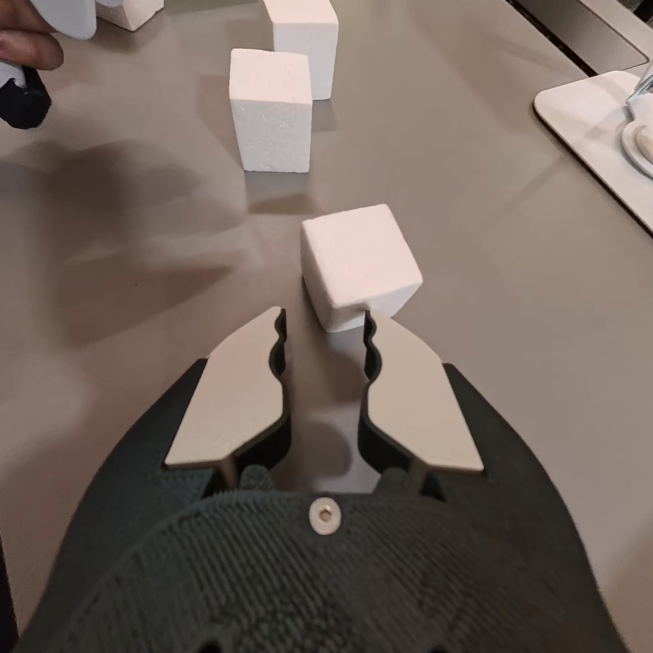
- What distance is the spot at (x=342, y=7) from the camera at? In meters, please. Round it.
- 0.29 meters
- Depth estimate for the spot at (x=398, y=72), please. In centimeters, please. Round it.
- 27 centimeters
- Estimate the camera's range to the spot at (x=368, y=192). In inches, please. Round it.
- 8 inches
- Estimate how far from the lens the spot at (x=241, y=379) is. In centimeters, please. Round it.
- 9 centimeters
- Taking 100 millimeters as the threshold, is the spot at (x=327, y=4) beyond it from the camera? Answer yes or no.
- yes
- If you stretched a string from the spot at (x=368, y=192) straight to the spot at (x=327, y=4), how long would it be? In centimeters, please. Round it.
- 14 centimeters
